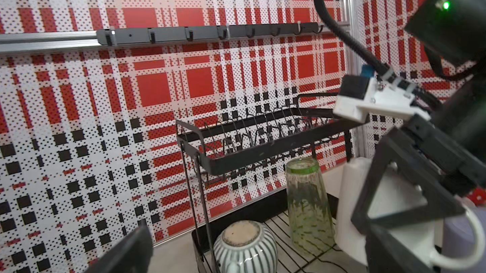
Would pushing the white mug at (398, 195) toward the gripper mean moving it rightward in the camera's view? -> No
Should someone behind the camera, looking the same way, grab the white mug at (398, 195) with their right or left hand to avoid reaching across their body? -> Right
